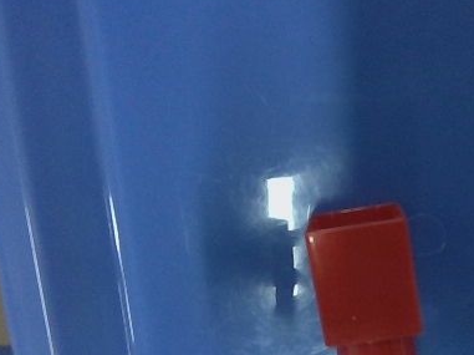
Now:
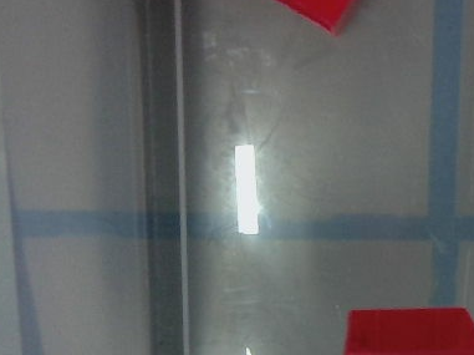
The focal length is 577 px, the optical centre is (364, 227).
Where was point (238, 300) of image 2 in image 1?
out of view
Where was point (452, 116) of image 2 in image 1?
out of view
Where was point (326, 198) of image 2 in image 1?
out of view
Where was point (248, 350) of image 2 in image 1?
out of view
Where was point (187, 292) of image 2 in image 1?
out of view
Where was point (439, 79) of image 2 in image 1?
out of view
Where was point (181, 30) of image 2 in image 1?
out of view
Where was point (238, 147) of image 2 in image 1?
out of view
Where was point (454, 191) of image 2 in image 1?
out of view
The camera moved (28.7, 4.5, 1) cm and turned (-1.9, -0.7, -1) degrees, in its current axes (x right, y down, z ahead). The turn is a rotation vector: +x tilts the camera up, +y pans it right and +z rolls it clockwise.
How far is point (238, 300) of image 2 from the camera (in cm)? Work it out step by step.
Same point in image 1: out of view, so can't triangulate
Depth ≈ 21.5 cm
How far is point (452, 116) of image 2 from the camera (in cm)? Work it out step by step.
Same point in image 1: out of view, so can't triangulate
Depth ≈ 20.2 cm
